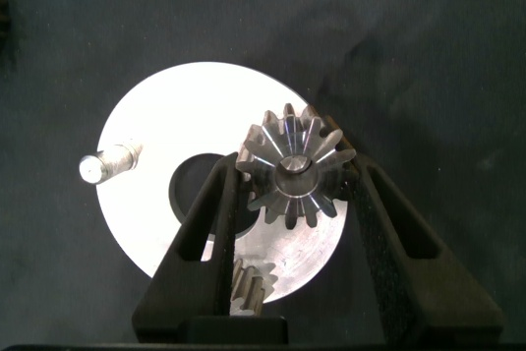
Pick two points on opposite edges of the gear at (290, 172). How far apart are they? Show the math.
Real span: about 4.2 cm
Edges: (276, 217), (312, 107)
Apparent span = sqrt((312 - 276)^2 + (217 - 107)^2) = 116 px
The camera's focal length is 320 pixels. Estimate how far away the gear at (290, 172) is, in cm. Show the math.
Distance from the camera = focal length * real span / apparent span = 320 * 4.2 / 116 = 11.6 cm
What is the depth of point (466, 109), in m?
0.141
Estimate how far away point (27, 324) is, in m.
0.236
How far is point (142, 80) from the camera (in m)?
0.161
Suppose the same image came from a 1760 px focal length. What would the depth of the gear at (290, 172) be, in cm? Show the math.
Distance from the camera = focal length * real span / apparent span = 1760 * 4.2 / 116 = 63.7 cm
